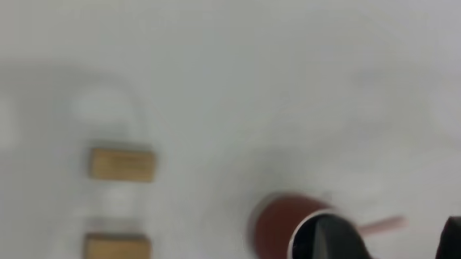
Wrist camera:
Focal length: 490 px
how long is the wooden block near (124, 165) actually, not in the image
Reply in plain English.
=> I'd say 6.1 centimetres.
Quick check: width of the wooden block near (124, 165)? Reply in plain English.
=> About 2.9 centimetres, judging by the image.
